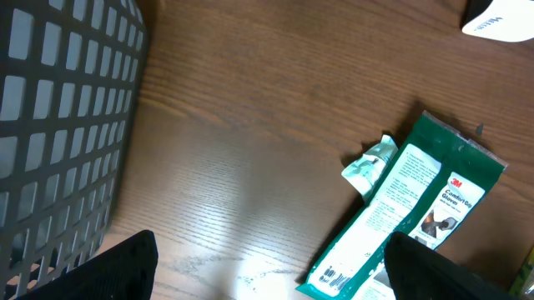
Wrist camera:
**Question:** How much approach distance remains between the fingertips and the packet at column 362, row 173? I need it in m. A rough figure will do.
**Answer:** About 0.24 metres

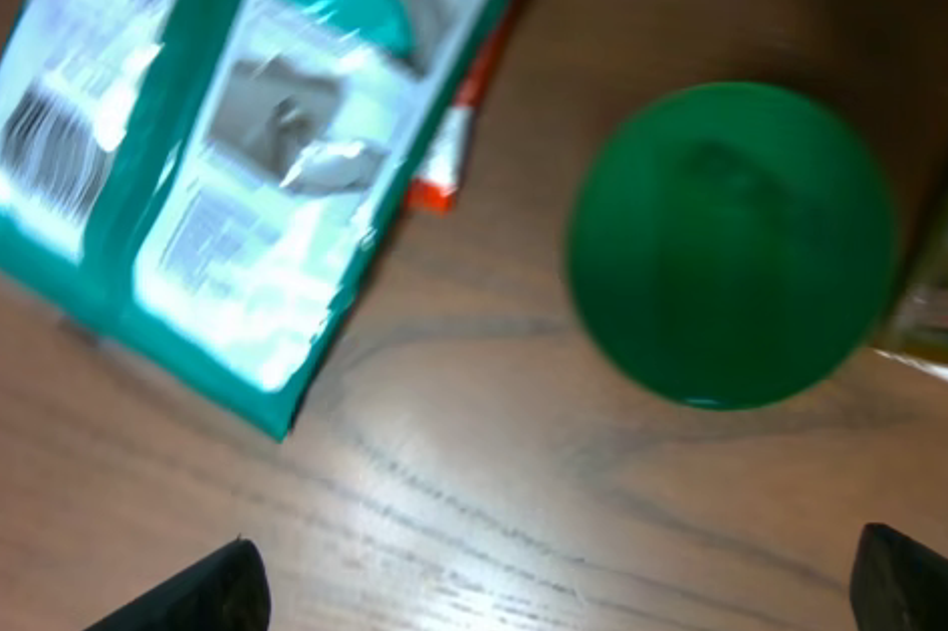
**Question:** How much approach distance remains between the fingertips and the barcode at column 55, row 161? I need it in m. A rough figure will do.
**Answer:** About 0.13 metres

